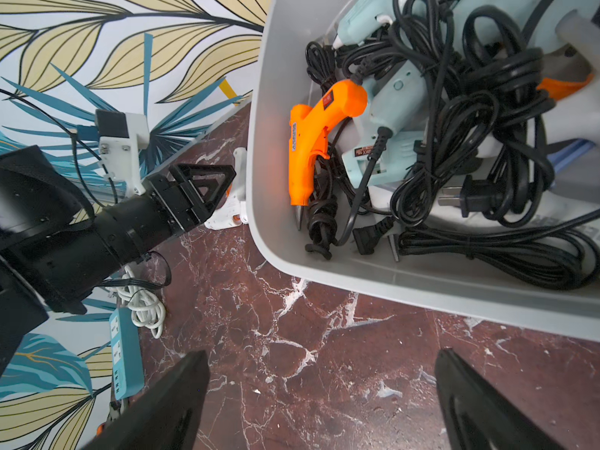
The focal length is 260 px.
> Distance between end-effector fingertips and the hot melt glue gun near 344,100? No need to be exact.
~7 inches
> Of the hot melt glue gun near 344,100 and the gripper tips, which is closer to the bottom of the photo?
the gripper tips
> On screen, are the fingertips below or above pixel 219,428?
above
